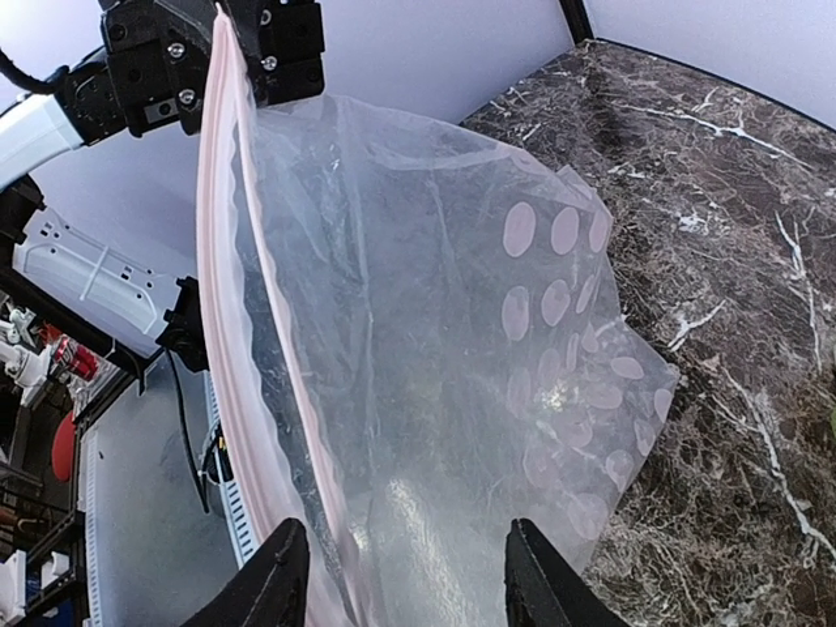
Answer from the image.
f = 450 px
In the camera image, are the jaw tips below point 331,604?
no

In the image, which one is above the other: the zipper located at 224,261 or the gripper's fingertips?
the zipper located at 224,261

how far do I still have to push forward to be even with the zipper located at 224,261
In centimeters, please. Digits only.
3.3

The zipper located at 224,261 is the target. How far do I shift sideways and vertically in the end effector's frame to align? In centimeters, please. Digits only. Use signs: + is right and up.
(-4.3, 5.5)

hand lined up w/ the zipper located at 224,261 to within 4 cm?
no

